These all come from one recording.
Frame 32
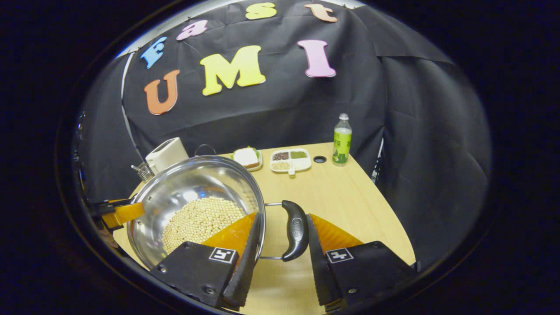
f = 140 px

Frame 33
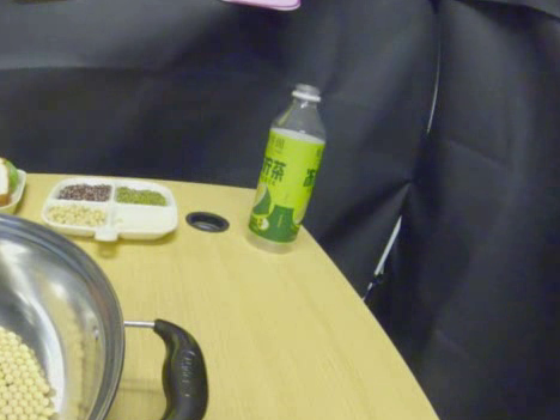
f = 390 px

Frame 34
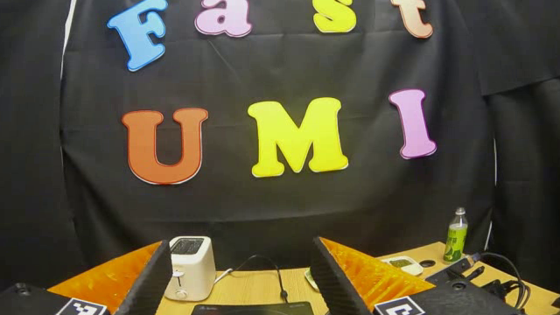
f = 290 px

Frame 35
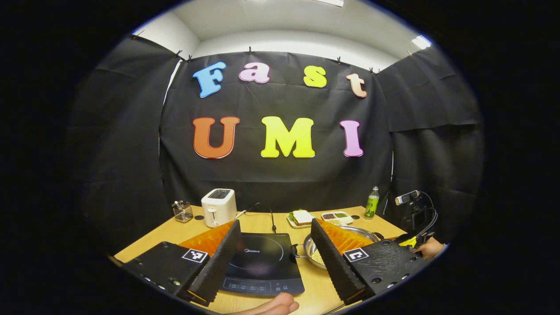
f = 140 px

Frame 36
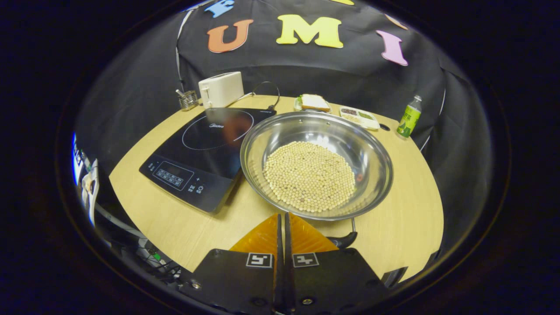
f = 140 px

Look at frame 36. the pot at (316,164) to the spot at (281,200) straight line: 118mm
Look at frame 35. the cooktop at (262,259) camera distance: 296mm
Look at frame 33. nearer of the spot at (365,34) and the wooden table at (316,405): The wooden table at (316,405)
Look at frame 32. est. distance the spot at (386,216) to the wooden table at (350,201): 127mm
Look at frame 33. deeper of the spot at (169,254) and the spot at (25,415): The spot at (169,254)
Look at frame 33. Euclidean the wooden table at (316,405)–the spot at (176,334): 135mm
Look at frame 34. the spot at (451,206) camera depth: 967mm
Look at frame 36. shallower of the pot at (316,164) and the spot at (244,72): The pot at (316,164)
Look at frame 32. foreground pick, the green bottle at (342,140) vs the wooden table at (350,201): The wooden table
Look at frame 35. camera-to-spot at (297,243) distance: 444mm
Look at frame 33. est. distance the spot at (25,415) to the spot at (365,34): 888mm
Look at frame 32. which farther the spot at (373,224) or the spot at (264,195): The spot at (264,195)
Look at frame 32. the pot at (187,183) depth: 237mm
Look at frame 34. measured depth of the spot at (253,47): 980mm
